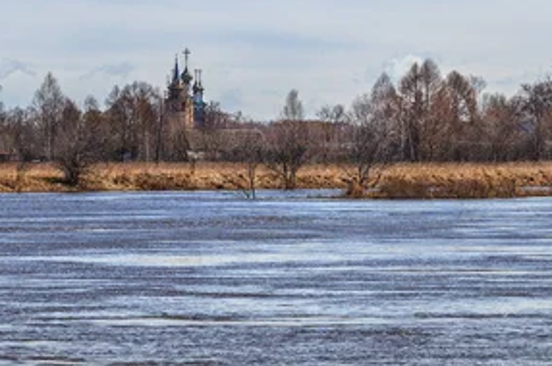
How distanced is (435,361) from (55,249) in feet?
71.9

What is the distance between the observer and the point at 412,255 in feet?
113

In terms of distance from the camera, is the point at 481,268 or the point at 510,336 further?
the point at 481,268

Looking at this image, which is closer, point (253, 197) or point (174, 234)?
point (174, 234)

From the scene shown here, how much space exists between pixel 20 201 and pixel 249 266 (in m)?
47.6

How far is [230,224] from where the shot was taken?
50.1 meters

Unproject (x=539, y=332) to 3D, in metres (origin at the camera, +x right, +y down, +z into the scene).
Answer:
(2.87, 1.63, 19.13)

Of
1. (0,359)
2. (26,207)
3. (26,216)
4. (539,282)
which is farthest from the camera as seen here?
(26,207)

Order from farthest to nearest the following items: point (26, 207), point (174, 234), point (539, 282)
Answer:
1. point (26, 207)
2. point (174, 234)
3. point (539, 282)

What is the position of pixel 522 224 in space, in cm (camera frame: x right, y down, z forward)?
(695, 117, 4967)

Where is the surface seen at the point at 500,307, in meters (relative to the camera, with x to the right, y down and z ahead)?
(2.86, 1.58, 22.33)

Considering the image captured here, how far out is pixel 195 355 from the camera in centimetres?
1694

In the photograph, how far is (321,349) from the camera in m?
17.5

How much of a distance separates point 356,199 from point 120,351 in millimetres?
57803

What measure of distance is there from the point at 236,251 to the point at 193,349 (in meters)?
18.7

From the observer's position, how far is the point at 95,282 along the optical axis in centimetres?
2743

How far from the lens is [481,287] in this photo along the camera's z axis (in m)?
25.6

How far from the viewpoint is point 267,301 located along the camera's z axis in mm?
23399

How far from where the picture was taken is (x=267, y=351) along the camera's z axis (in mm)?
17205

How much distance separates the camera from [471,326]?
19.9 meters

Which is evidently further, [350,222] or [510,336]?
[350,222]

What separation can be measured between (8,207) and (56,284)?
4265cm

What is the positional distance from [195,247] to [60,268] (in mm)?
7085
